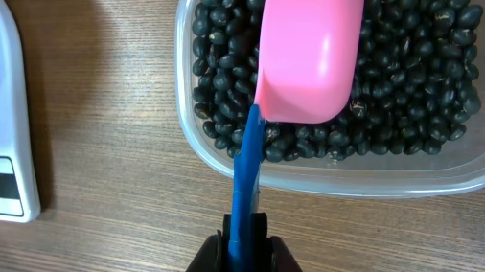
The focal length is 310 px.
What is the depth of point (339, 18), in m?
0.118
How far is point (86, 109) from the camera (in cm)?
25.8
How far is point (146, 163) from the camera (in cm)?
25.0
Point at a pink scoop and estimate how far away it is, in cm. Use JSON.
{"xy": [311, 19], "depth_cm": 11.9}
